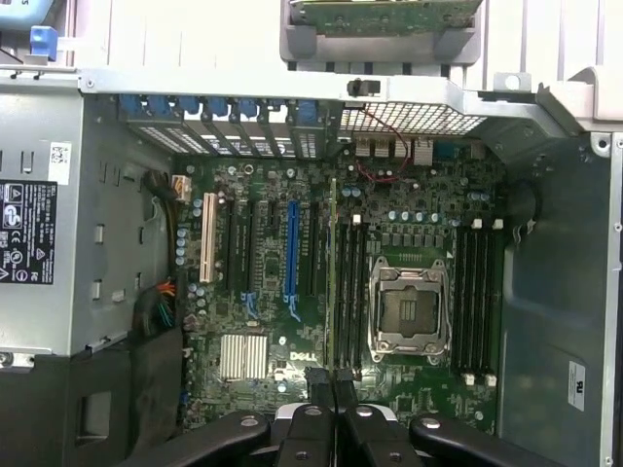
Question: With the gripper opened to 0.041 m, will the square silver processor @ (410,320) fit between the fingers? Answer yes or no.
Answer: no

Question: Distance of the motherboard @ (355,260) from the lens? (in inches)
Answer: 14.7 in

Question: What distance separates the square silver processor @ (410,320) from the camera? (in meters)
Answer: 0.370 m

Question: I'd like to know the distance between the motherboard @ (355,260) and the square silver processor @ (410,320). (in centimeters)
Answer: 7.8 cm

